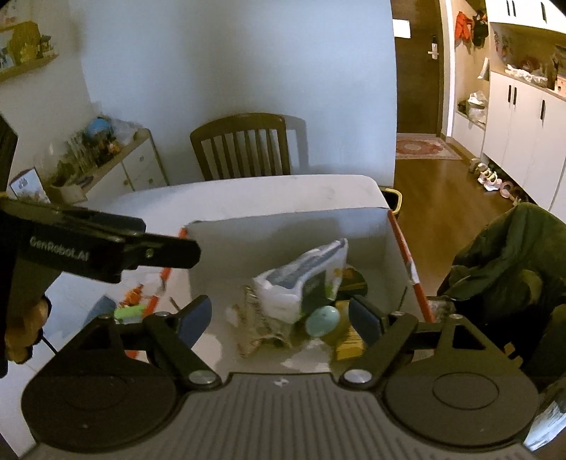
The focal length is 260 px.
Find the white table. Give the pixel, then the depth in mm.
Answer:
(248, 195), 595 mm

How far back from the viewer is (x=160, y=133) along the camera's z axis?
125.8 centimetres

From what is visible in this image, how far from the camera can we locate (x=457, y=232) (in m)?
1.444

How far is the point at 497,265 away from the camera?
0.474m

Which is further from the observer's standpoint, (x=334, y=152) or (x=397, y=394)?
(x=334, y=152)

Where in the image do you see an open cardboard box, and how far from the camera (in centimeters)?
(283, 225), 34.2 centimeters

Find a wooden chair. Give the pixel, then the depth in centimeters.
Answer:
[243,145], 121.1 centimeters

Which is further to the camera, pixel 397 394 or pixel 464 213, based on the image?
pixel 464 213

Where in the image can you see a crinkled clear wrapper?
(258, 328)

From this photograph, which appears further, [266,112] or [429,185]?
[429,185]

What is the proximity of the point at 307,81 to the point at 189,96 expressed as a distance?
577 millimetres

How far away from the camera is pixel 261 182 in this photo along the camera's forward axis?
2.073 ft

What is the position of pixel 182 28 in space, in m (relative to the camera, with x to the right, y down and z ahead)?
(-0.457, -0.971, 0.886)

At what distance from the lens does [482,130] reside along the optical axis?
69.48 inches

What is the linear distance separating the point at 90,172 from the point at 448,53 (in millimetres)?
3177

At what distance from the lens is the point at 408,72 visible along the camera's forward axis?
7.030 feet

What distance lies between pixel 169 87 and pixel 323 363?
1.350 m

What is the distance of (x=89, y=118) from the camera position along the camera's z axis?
3.640 ft

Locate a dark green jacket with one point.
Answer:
(508, 258)

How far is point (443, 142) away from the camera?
2415 mm

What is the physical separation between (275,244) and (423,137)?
2937 millimetres

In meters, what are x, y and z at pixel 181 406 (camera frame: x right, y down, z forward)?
(-0.021, 0.035, 0.044)
